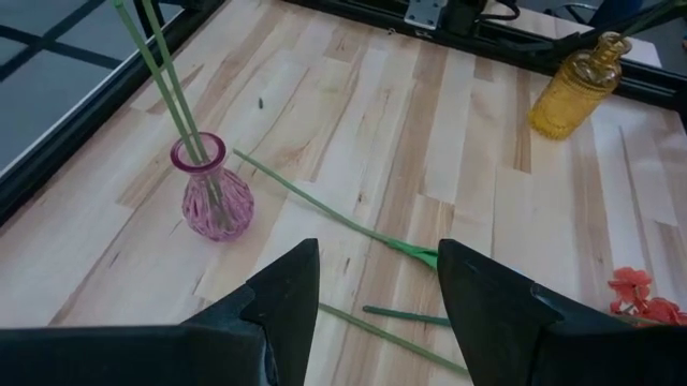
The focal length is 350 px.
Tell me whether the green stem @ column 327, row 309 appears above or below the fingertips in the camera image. Below
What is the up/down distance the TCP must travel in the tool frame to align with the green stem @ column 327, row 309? 14.3 centimeters down
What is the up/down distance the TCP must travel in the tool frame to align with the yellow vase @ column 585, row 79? 4.6 centimeters up
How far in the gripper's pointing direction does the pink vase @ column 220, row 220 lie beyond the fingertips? 17.2 centimeters
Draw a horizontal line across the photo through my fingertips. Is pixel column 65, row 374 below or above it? Below
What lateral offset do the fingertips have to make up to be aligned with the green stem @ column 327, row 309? 2.8 centimeters to the left
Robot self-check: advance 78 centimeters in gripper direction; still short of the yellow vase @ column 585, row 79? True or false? False
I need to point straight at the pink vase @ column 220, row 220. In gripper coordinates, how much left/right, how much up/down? 11.8 centimeters to the left; 6.4 centimeters down
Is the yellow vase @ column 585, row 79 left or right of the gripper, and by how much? 26.3 centimeters to the right
